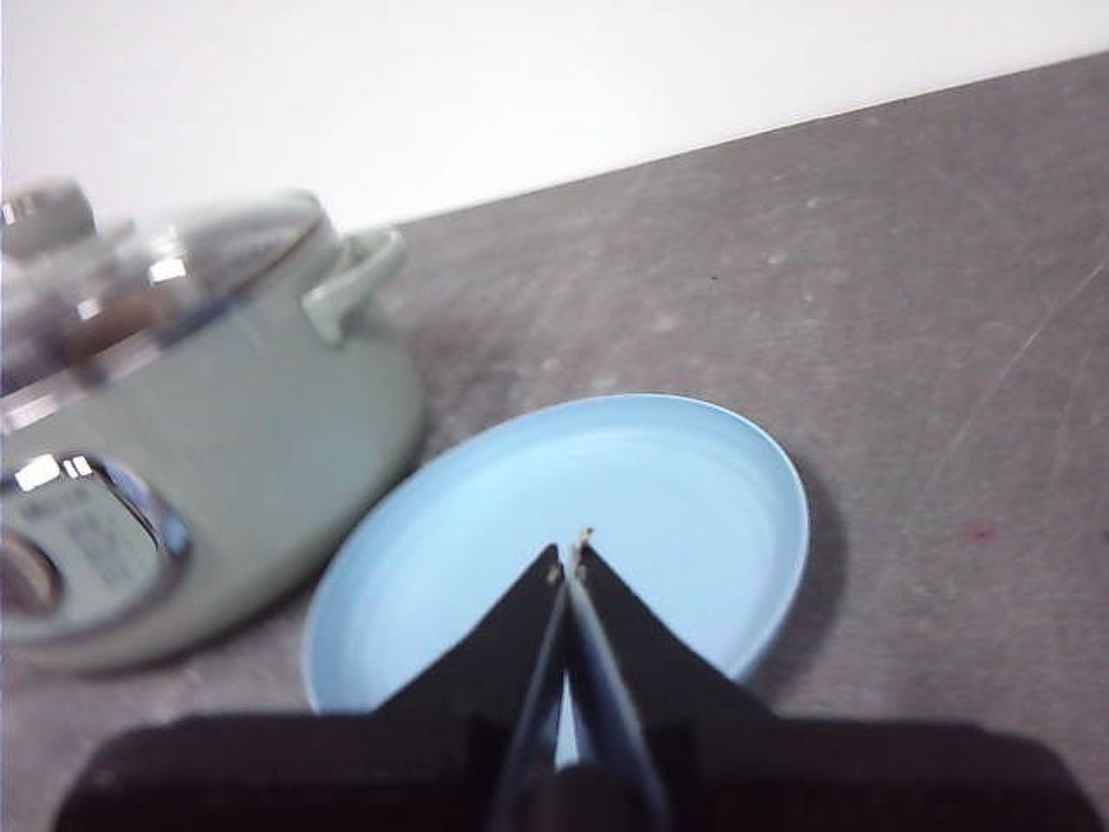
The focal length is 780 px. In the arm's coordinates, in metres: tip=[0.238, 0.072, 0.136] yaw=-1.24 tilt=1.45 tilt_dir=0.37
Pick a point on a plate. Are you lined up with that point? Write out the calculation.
Plate: pixel (693, 503)
Where the gripper would land if it went straight down: below the image
Error right in the image ≈ 0.021 m
Error up in the image ≈ 0.163 m
Image right, in the arm's axes = (cos(yaw), sin(yaw)) = (cos(-1.24), sin(-1.24)) = (0.325, -0.946)
Image up, in the arm's axes = (-sin(yaw), cos(yaw)) = (0.946, 0.325)
Move = error right · image right + error up · image up = 0.021 · (0.325, -0.946) + 0.163 · (0.946, 0.325) = (0.161, 0.033) m
Target = tip + move = (0.238, 0.072) + (0.161, 0.033) = (0.399, 0.105) m
Length of the move = √(0.161² + 0.033²) = 0.164 m
Lined up (within 0.02 m)? 0.164 ≥ 0.02, so no
